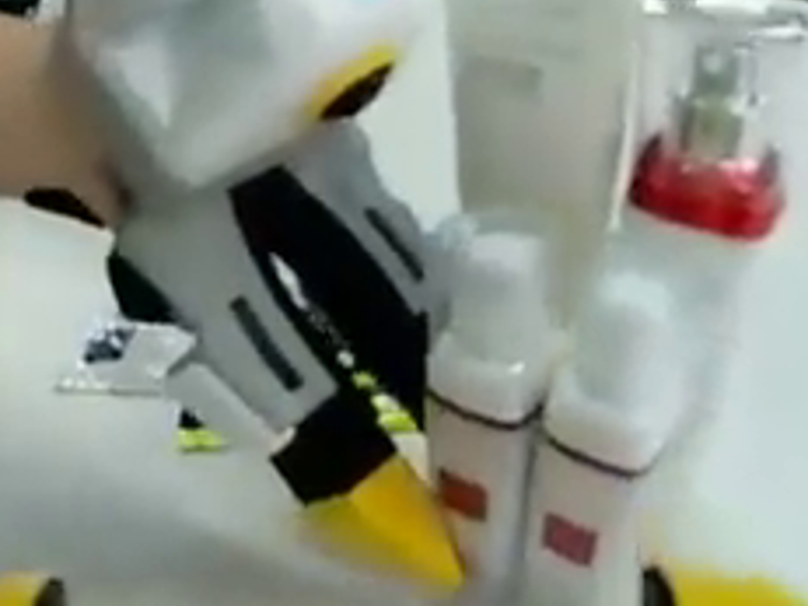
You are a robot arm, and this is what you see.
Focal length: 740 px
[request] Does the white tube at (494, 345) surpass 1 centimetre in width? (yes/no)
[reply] Yes
